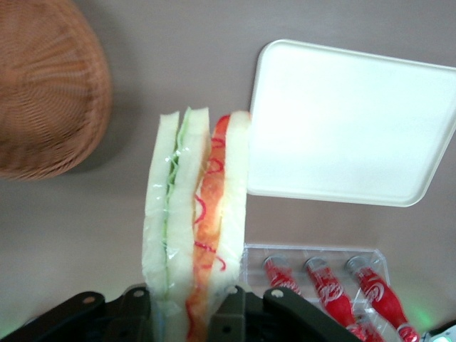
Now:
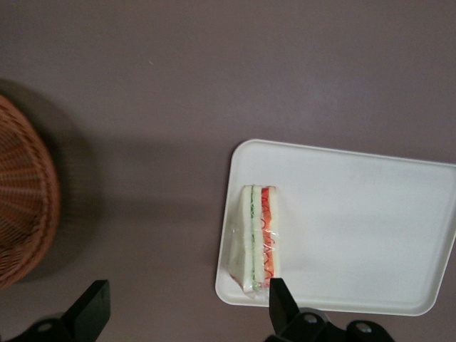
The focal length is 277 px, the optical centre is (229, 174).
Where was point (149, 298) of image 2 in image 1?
hidden
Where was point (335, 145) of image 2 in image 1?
[355, 48]
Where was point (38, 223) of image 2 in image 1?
[88, 117]
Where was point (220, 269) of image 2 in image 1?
hidden
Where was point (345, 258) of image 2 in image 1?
[353, 156]
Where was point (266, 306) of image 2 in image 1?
[282, 196]
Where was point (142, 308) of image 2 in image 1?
hidden
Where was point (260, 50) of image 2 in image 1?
out of view
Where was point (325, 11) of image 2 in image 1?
out of view
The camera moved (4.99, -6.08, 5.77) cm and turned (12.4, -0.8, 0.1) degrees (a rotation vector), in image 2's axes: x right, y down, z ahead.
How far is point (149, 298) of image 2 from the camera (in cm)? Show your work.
Match in image 1: hidden, so can't triangulate
Depth: about 44.2 cm
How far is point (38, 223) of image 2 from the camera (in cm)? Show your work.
Match in image 1: (88, 117)
Lens distortion: small
Without the rotation = (88, 117) rotated by (-12.4, 0.8, -0.1) degrees = (96, 178)
Parallax in x = 96 - 38 = 58 px
Pixels from centre = 96 - 229 = -133 px
Depth = (focal length * move right - pixels from centre * move ahead) / parallax = (277 * 4.99 - (-133) * 5.77) / 58 = (1382.23 - (-767.41)) / 58 = 2149.64 / 58 = 37.1 cm
